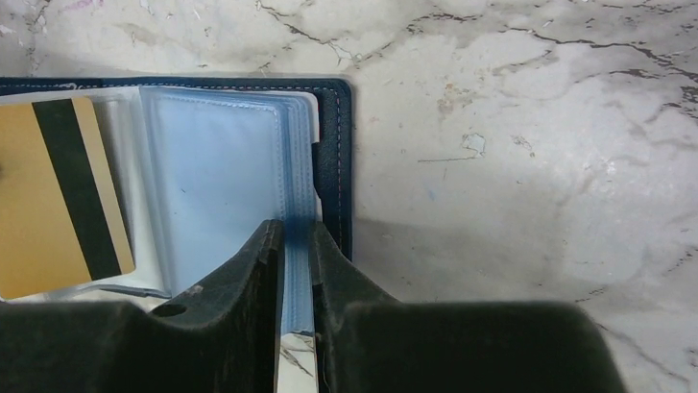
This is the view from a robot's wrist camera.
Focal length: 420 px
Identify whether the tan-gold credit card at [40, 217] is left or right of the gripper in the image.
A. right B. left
B
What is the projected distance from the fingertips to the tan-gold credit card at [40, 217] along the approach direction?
0.010 m
